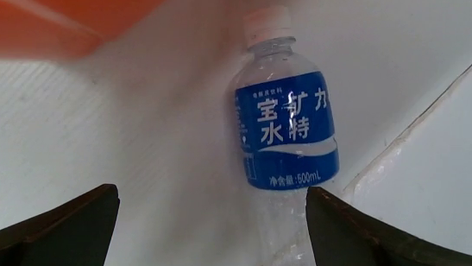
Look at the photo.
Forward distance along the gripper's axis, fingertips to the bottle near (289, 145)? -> I'd say 5.4 centimetres.
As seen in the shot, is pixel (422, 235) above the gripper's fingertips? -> No.
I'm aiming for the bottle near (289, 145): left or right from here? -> Right, I think.
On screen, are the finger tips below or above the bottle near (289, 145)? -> The finger tips appear below the bottle near (289, 145) in the image.
